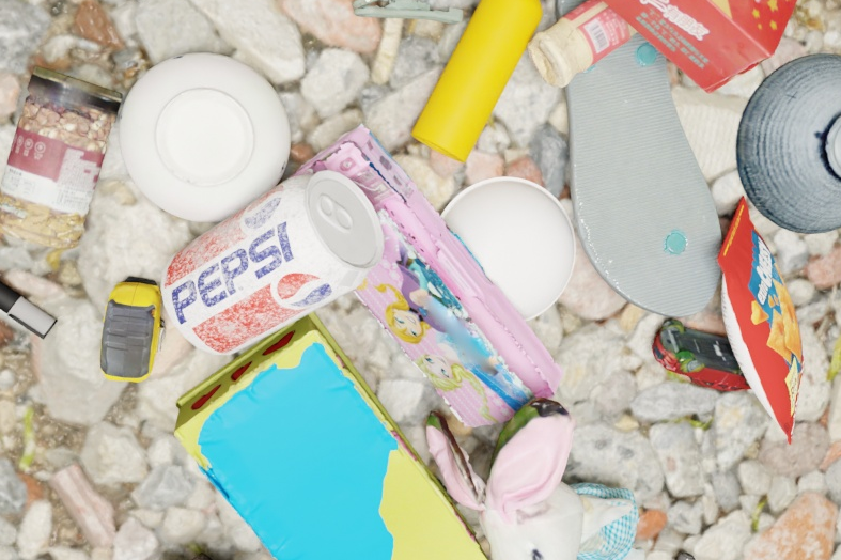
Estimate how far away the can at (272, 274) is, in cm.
62.2
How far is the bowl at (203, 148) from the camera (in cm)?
63.7
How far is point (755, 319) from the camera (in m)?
0.69
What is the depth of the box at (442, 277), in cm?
67.0
